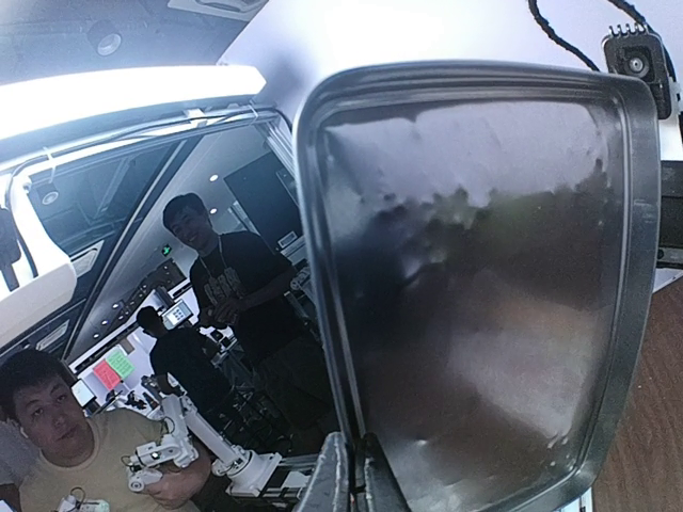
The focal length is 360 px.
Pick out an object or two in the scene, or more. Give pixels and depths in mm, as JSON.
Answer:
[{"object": "lid", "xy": [481, 287], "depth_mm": 97}]

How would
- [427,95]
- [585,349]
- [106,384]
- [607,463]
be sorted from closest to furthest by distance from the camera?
[427,95], [585,349], [607,463], [106,384]

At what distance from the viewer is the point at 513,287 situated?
0.325 ft

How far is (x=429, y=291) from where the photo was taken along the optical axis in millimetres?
93

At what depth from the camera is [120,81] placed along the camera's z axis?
1.141 ft

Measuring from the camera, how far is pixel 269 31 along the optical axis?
2.173ft

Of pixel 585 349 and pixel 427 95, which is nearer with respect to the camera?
pixel 427 95

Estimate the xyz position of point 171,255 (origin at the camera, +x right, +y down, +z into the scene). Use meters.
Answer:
(-2.223, 0.027, 4.219)

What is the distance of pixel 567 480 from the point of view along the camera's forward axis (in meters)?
0.125

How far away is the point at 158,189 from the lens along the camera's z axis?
12.710 feet

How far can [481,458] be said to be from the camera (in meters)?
0.110

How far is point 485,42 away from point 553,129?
0.589m

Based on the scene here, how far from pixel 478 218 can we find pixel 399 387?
0.051 meters

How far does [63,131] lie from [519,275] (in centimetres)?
43.5

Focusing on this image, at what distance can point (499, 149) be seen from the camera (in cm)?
8.8

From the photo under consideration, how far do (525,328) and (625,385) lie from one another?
6.5 cm

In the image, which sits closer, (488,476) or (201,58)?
(488,476)

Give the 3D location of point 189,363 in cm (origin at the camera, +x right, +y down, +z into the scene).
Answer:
(-121.0, 84.3, 251.8)
